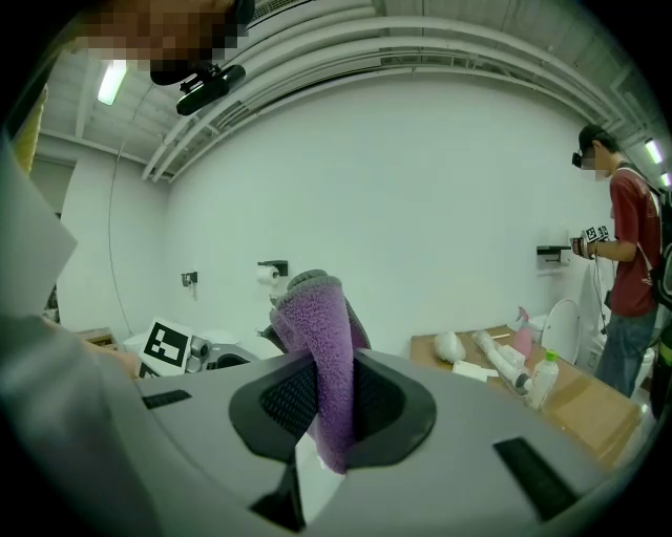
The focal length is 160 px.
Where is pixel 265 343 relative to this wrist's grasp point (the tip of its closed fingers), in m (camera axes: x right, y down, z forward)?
(-0.515, 0.483, 0.924)

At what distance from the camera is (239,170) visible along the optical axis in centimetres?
112.2

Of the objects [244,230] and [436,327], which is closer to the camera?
[436,327]

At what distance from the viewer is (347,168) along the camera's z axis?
86.4 cm

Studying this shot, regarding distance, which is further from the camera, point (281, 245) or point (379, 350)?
point (281, 245)

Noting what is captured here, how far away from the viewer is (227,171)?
117.4cm

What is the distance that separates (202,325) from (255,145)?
70.50 inches

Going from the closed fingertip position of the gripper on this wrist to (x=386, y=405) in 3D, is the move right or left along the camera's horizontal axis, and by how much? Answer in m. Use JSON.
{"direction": "right", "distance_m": 0.030}

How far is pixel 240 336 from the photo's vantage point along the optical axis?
110.2cm

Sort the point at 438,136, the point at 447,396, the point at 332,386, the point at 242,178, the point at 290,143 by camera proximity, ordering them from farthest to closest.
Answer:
1. the point at 242,178
2. the point at 290,143
3. the point at 438,136
4. the point at 332,386
5. the point at 447,396

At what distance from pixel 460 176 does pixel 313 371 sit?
1094 mm

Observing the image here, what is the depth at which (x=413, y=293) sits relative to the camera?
0.770 metres

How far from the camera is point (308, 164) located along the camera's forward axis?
36.83 inches

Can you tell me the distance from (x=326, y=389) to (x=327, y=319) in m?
0.041

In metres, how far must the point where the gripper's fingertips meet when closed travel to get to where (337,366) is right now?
0.029

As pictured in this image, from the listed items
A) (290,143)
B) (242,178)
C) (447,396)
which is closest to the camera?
(447,396)

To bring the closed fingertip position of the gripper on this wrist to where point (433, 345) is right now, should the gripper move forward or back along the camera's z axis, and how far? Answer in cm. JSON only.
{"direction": "forward", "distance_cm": 52.4}

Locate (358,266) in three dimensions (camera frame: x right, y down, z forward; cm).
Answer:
(11.4, -1.4, 84.8)

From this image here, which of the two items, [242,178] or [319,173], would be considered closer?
[319,173]

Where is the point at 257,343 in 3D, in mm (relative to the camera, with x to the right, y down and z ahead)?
(-594, 554, 1052)

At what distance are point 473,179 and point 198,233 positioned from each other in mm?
2246

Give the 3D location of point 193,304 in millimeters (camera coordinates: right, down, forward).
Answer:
(-1506, 370, 1310)

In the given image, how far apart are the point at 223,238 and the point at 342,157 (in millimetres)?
1122

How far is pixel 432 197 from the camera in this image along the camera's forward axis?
73.6cm

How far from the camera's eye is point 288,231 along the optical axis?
3.179 ft

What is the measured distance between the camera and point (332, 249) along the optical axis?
0.888m

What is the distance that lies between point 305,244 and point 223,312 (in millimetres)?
957
